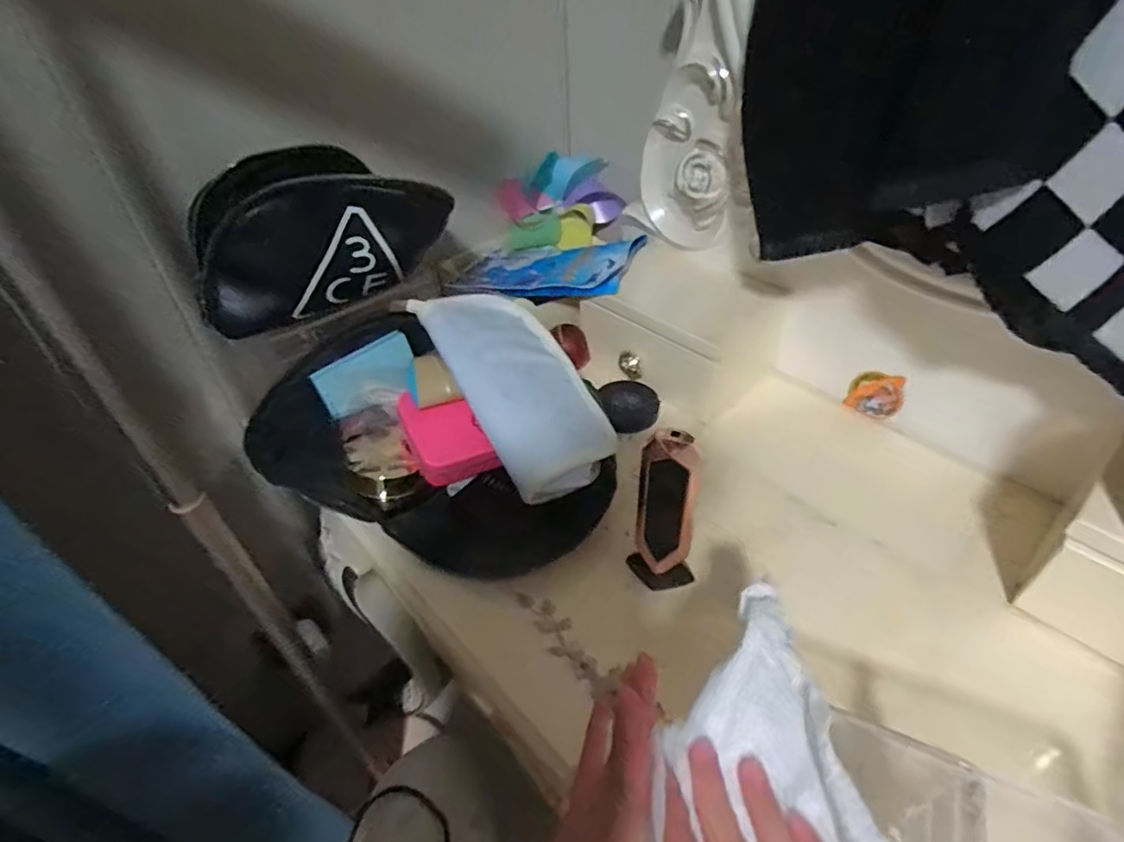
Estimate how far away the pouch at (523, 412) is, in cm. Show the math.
Opposite edges: (464, 294), (584, 486)
Real size ≈ 19.6 cm
Size in pixels = √((584 - 464)² + (486 - 294)²) = 226 px
Focal length ≈ 590 px
Distance from the camera = focal length · real size / size in pixels = 590 · 19.6 / 226 = 51.2 cm
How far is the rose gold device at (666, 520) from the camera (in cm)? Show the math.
Opposite edges: (666, 429), (658, 591)
Real size ≈ 11.6 cm
Size in pixels = √((666 - 658)² + (591 - 429)²) = 162 px
Distance from the camera = focal length · real size / size in pixels = 590 · 11.6 / 162 = 42.2 cm
